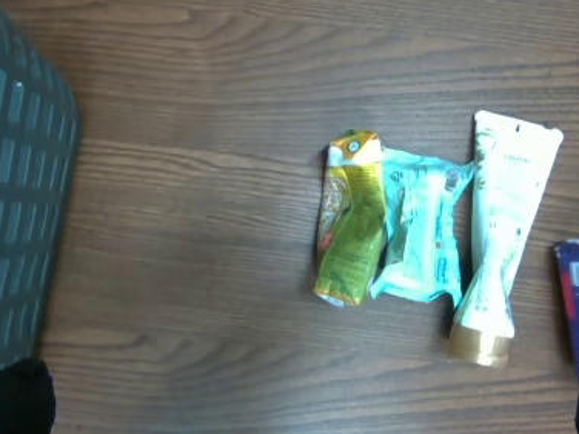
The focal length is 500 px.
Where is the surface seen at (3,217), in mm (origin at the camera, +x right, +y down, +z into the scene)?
(-170, 0, 304)

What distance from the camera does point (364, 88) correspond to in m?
0.439

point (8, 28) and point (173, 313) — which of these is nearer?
point (8, 28)

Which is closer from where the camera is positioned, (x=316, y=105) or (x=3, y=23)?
(x=3, y=23)

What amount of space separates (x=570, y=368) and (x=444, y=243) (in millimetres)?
168

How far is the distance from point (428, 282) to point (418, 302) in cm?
4.2

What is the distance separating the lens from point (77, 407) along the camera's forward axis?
0.432m

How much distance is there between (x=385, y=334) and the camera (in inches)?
17.02

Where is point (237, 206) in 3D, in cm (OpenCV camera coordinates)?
(-4.4, -0.9, 43.7)

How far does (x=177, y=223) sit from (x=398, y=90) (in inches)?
8.90

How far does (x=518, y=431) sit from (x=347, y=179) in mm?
270

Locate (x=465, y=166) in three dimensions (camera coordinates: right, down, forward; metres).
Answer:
(0.149, -0.042, 0.415)

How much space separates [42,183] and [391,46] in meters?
0.306

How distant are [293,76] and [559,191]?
0.258 m

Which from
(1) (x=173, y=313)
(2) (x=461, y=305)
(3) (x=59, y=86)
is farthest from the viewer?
(1) (x=173, y=313)

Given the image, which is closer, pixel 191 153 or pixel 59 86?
pixel 59 86

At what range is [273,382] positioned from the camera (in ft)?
1.417

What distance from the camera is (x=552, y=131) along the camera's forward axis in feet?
1.395

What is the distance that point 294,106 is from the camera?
0.439m

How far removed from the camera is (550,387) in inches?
16.90

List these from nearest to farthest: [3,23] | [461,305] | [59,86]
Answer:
[3,23]
[59,86]
[461,305]

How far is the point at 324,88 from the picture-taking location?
17.31 inches

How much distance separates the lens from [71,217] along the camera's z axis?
43.8cm
